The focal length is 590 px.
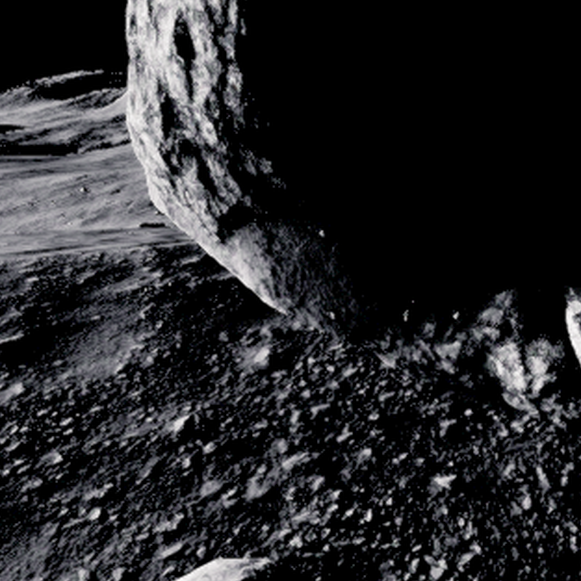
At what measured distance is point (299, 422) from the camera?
1.99 m

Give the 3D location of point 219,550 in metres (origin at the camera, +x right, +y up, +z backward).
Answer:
(-0.18, -0.66, -1.43)

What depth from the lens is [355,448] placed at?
1.83m

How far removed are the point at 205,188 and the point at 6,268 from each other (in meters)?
2.17

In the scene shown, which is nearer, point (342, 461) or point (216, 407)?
point (342, 461)

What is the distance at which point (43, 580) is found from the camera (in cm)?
136

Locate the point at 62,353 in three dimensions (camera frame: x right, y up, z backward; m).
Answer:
(-0.99, -0.29, -2.57)

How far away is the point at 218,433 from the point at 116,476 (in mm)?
356

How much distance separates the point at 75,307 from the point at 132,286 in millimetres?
375

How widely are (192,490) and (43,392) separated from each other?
897mm

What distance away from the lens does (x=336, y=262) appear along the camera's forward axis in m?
2.02

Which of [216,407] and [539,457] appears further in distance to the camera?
[216,407]

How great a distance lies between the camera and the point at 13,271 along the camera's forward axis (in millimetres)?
3678

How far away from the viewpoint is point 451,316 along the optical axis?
1.91 metres

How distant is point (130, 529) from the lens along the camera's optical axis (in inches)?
59.6

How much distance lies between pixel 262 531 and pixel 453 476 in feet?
1.94

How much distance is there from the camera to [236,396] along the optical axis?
85.4 inches

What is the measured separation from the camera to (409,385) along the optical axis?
2.21 m

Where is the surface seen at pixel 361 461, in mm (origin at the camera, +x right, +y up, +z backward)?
(217, -530, -1765)

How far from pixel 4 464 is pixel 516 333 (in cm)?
163
